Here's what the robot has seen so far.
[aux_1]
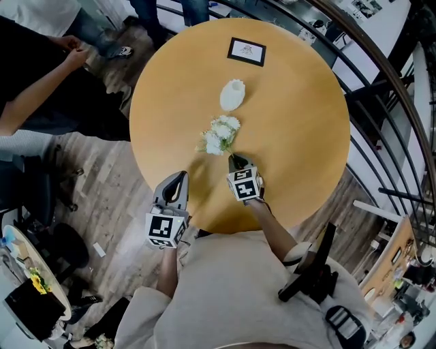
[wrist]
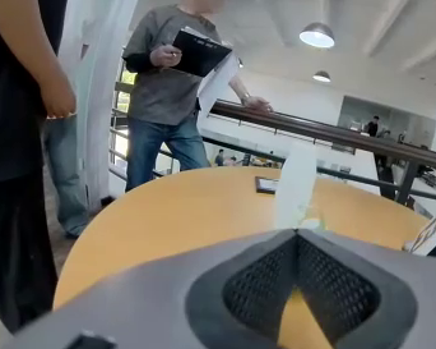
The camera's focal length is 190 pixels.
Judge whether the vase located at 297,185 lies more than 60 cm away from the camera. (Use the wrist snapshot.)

No

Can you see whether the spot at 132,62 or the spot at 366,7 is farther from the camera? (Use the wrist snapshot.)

The spot at 366,7

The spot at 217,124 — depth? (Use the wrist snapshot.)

489.1 cm

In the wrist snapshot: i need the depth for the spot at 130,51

66.2 cm

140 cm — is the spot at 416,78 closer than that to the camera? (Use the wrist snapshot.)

No

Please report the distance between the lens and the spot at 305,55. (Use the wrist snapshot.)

328.8 cm

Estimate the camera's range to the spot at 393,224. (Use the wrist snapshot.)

32.8 cm

